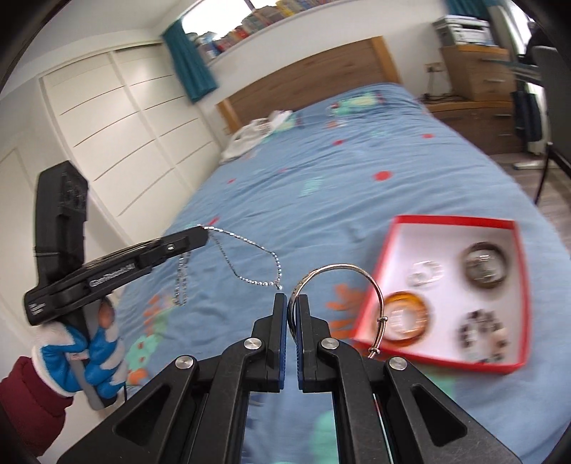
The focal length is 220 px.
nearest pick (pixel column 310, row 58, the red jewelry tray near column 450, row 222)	the red jewelry tray near column 450, row 222
